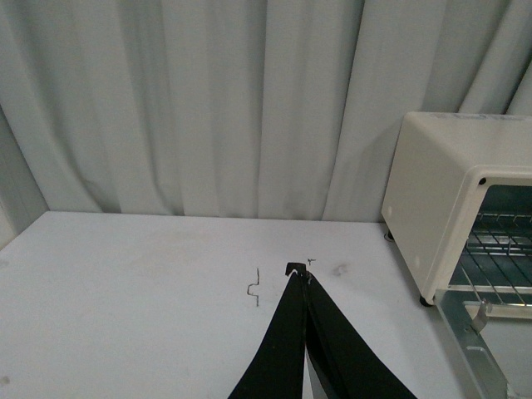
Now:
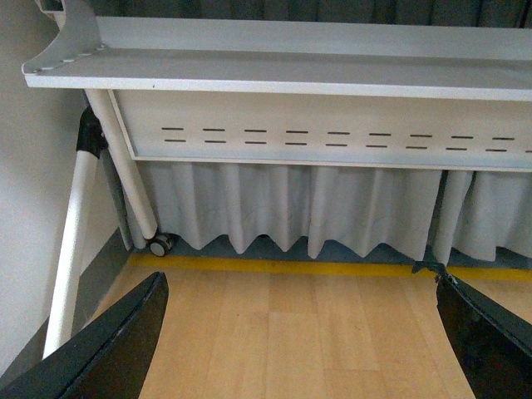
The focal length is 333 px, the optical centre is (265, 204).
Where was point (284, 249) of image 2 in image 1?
hidden
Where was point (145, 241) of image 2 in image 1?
hidden
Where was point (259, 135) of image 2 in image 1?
hidden
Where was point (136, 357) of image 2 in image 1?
on the gripper
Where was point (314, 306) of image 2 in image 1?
hidden
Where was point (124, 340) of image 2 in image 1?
on the gripper
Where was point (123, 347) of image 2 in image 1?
on the gripper
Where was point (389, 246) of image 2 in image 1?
hidden
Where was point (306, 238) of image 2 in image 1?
hidden
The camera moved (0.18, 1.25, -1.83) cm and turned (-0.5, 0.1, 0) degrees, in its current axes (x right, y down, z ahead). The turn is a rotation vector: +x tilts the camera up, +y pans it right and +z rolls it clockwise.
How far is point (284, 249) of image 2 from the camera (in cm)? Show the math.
Match in image 1: hidden, so can't triangulate
Depth by eye: about 91.6 cm
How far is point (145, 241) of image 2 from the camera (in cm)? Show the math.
Match in image 1: hidden, so can't triangulate
Depth by eye: about 93.9 cm
